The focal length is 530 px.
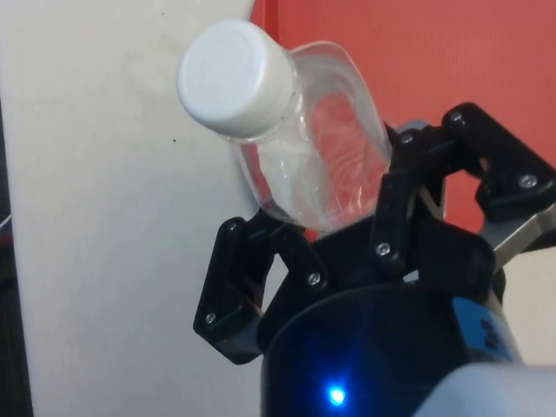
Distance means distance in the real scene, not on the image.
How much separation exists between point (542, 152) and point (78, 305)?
468 mm

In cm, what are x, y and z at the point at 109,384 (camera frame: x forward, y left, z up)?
(53.8, 17.2, -16.8)

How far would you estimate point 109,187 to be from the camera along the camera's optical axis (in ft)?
1.69

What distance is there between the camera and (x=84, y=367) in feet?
1.76

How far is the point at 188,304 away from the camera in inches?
20.66

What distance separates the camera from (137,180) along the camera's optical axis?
0.51m

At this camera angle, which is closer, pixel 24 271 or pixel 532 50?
pixel 532 50

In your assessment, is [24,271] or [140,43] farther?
[24,271]

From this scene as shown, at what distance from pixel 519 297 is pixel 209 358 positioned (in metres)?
0.31

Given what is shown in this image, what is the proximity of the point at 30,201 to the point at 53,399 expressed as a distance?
0.20 meters

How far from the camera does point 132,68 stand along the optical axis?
1.639 feet

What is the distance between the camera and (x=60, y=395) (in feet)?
1.78

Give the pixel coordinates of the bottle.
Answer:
(296, 148)

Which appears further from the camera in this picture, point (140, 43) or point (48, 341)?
point (48, 341)

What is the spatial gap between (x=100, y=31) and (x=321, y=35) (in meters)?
0.21

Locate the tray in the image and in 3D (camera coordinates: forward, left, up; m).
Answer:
[416, 52], at (0.486, -0.125, 0.151)

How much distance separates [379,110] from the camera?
49.4 cm

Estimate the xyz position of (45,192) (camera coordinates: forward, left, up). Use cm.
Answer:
(51.8, 22.8, 2.5)

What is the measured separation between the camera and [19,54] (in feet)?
1.65
